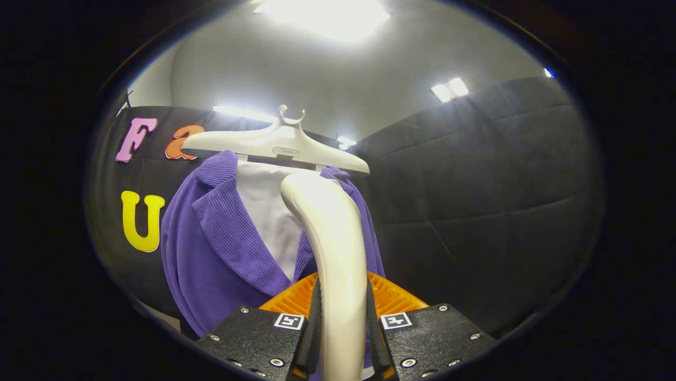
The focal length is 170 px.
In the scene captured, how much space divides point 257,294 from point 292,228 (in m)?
0.12

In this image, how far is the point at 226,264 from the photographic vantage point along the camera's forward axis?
162 millimetres

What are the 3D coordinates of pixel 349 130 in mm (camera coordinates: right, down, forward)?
(127, -1317, 2771)

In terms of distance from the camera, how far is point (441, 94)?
1.47 metres

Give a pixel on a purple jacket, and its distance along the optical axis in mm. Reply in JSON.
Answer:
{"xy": [212, 254], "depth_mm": 157}

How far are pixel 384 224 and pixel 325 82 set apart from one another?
1923 mm

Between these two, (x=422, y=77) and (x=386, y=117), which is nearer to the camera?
(x=422, y=77)

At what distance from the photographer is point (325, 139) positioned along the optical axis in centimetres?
117.1

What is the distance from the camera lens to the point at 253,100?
178.4 cm

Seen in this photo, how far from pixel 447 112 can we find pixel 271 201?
82.5cm

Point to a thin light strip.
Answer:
[242,112]

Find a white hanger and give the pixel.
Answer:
(274, 143)

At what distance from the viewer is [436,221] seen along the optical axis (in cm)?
58.7

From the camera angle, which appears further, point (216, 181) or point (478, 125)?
point (478, 125)

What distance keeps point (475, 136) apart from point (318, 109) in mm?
2218

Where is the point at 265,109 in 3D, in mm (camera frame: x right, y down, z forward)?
(-1115, -1461, 2040)

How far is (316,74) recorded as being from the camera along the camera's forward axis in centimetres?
144.7

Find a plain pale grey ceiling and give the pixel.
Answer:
(296, 69)

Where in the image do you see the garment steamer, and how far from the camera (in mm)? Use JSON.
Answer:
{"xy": [330, 238], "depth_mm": 120}

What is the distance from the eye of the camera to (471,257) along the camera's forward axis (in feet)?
1.46

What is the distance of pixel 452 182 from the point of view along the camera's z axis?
56.3cm

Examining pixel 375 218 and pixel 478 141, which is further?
pixel 375 218
